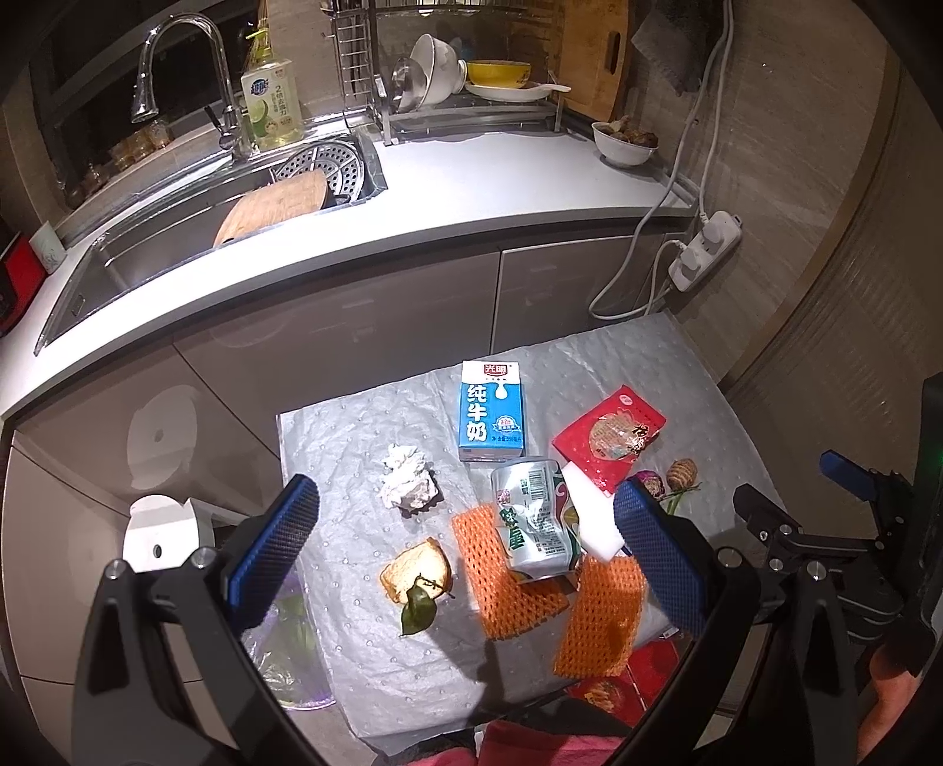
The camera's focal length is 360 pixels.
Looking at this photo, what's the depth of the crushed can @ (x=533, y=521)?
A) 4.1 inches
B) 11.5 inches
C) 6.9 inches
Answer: B)
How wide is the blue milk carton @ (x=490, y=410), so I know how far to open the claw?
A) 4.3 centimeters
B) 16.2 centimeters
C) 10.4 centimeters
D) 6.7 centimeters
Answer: D)
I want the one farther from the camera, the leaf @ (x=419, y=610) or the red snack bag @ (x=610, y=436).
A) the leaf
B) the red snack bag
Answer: B)
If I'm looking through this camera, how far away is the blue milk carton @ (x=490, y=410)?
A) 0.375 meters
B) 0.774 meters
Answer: A)
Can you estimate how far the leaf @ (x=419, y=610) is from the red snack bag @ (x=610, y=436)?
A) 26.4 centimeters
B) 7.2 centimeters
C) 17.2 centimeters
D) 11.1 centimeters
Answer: A)
